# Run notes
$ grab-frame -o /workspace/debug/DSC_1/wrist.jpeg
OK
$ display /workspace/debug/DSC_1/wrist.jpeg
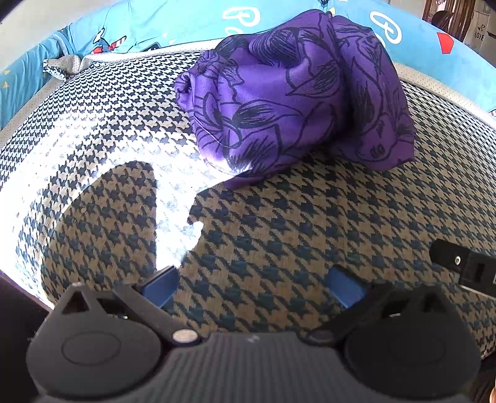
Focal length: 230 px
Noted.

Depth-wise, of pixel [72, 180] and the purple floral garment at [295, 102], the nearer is the purple floral garment at [295, 102].
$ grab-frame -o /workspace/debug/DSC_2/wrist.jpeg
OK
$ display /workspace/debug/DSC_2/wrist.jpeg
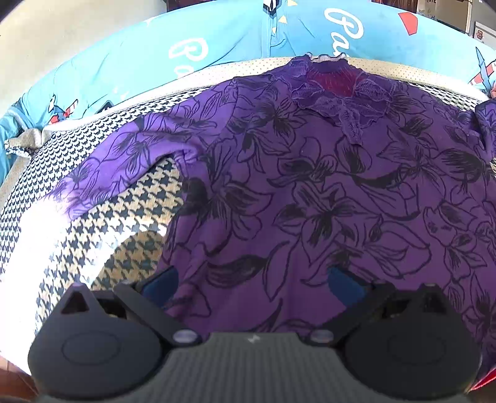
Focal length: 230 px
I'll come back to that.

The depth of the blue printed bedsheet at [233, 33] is 351 mm.
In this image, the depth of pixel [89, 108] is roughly 398 mm.
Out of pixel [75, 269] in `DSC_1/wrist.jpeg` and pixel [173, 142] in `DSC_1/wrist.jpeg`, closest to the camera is pixel [75, 269] in `DSC_1/wrist.jpeg`.
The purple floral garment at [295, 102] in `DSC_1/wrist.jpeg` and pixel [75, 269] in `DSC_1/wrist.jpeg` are 257 mm apart.
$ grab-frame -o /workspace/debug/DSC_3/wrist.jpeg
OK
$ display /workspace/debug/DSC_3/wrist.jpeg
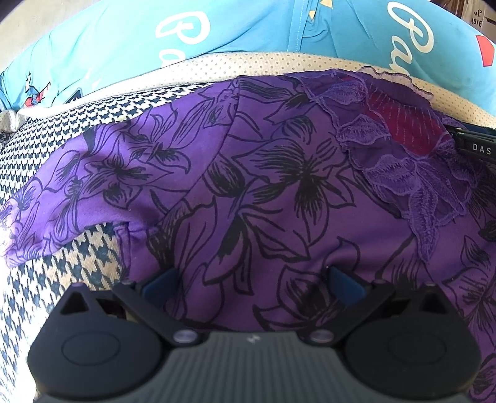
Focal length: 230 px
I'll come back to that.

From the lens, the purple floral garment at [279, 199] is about 155 mm away.
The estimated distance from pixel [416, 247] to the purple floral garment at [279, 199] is 111 mm.
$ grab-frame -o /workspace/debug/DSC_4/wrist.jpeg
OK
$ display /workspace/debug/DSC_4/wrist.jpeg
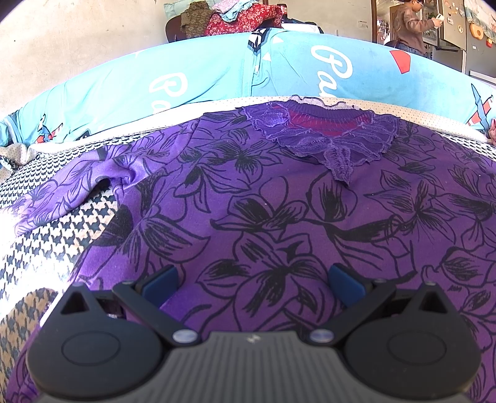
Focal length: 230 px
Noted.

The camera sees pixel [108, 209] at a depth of 221 mm.
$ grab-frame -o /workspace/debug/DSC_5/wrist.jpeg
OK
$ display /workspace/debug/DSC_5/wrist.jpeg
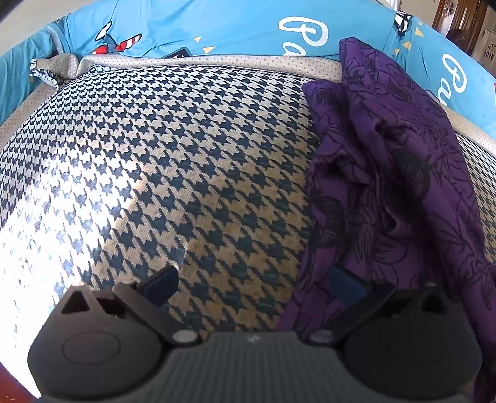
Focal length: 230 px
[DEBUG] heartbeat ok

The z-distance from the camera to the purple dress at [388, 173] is 195 mm.
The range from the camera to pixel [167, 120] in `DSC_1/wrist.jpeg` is 291 mm.
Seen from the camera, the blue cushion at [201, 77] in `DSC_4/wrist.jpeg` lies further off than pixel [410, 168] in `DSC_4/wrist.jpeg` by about 149 mm.
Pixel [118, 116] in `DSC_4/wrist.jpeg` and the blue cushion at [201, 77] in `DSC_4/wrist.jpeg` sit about 191 mm from each other.
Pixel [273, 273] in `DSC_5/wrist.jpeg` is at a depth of 175 mm.
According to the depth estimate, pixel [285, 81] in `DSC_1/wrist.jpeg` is 159 mm from the camera.
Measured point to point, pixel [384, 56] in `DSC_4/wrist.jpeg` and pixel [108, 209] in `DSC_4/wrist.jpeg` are 564 mm apart.
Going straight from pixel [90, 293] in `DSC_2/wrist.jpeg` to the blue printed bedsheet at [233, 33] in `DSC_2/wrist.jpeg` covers 475 mm.
